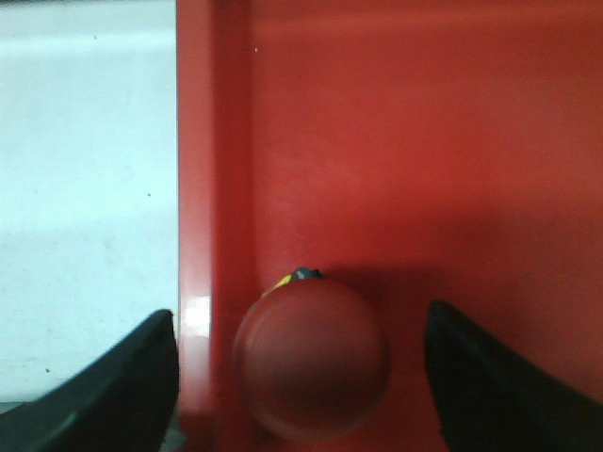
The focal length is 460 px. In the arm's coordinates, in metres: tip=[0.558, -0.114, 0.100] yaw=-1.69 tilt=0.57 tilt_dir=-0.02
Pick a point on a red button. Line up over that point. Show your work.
Red button: at (311, 363)
Going straight down, the gripper lands at: (310, 342)
Offset right in the picture ≈ 0.000 m
Offset up in the picture ≈ -0.004 m
Picture right, in the arm's axes = (cos(yaw), sin(yaw)) = (cos(-1.69), sin(-1.69)) = (-0.119, -0.993)
Picture up, in the arm's axes = (-sin(yaw), cos(yaw)) = (0.993, -0.119)
Move = offset right * picture right + offset up * picture up = 0.000 * (-0.119, -0.993) + (-0.004) * (0.993, -0.119) = (-0.004, 0.000) m
Goal = tip + move = (0.558, -0.114) + (-0.004, 0.000) = (0.554, -0.114) m
Length of the move = sqrt((-0.004)^2 + 0.000^2) = 0.004 m
Lined up to begin with (within 0.02 m)? 0.004 < 0.02, so yes
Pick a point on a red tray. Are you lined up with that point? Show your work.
Red tray: at (424, 169)
Going straight down, the gripper lands at: (310, 342)
Offset right in the picture ≈ 0.044 m
Offset up in the picture ≈ 0.063 m
Picture right, in the arm's axes = (cos(yaw), sin(yaw)) = (cos(-1.69), sin(-1.69)) = (-0.119, -0.993)
Picture up, in the arm's axes = (-sin(yaw), cos(yaw)) = (0.993, -0.119)
Move = offset right * picture right + offset up * picture up = 0.044 * (-0.119, -0.993) + 0.063 * (0.993, -0.119) = (0.057, -0.051) m
Goal = tip + move = (0.558, -0.114) + (0.057, -0.051) = (0.615, -0.165) m
Length of the move = sqrt(0.057^2 + (-0.051)^2) = 0.076 m
Lined up (within 0.02 m)? 0.076 >= 0.02, so no
